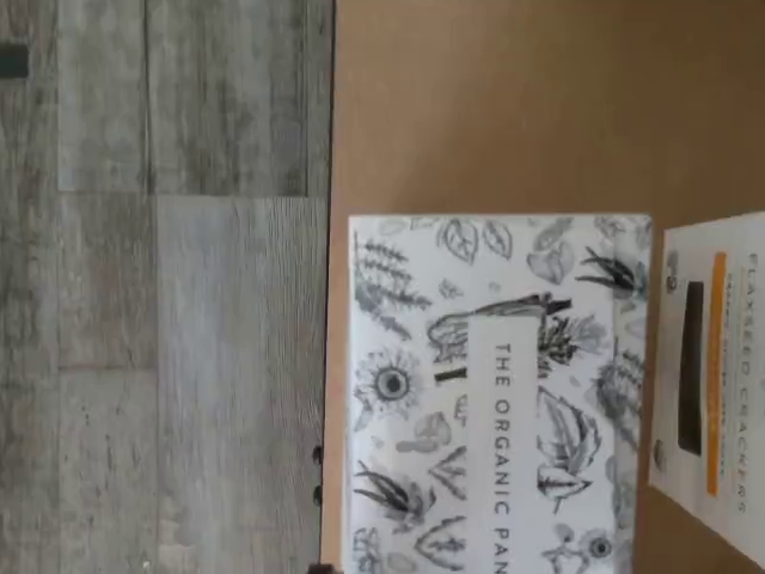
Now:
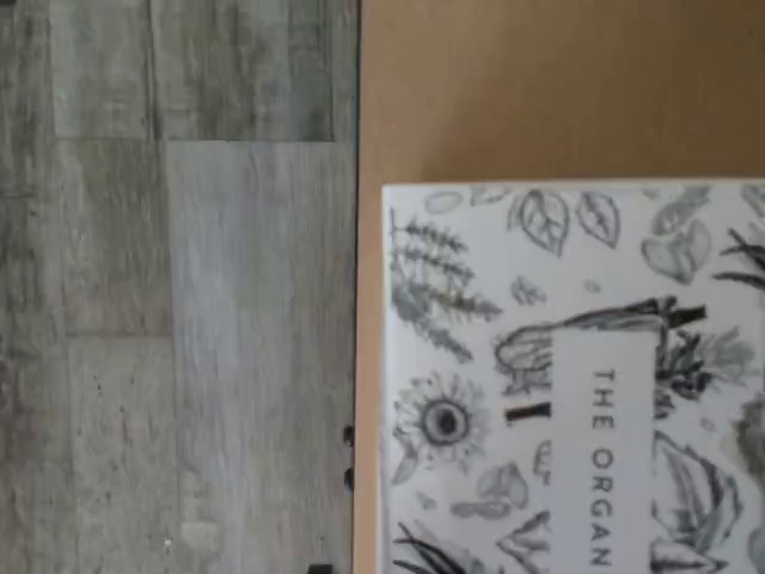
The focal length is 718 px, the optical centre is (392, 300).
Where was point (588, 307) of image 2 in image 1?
[492, 300]
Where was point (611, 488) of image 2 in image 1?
[508, 428]
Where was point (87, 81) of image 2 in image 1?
[89, 142]
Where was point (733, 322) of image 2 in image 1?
[591, 310]
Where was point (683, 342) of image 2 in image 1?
[556, 324]
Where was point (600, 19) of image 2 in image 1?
[532, 99]
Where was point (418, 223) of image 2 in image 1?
[374, 241]
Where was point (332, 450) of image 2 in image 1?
[302, 473]
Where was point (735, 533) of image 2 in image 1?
[597, 460]
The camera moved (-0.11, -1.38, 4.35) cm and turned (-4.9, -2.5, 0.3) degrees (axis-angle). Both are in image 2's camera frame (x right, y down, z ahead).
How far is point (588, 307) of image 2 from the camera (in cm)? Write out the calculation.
Same point in image 1: (492, 300)
Lens distortion: small
Without the rotation = (492, 300) rotated by (4.9, 2.5, -0.3) degrees = (524, 238)
Shift in y = 238 - 307 = -69 px
Pixels from centre = 238 - 300 = -62 px
Depth = (focal length · move down - pixels from centre · move ahead) / shift = (718 · (-1.38) - (-62) · 4.35) / (-69) = (-990.84 - (-269.7)) / (-69) = -721.14 / (-69) = 10.5 cm
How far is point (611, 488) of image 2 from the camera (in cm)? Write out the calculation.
Same point in image 1: (508, 428)
Lens distortion: small
Without the rotation = (508, 428) rotated by (4.9, 2.5, -0.3) degrees = (539, 366)
Shift in y = 366 - 488 = -122 px
Pixels from centre = 366 - 300 = 66 px
Depth = (focal length · move down - pixels from centre · move ahead) / shift = (718 · (-1.38) - 66 · 4.35) / (-122) = (-990.84 - 287.1) / (-122) = -1277.94 / (-122) = 10.5 cm
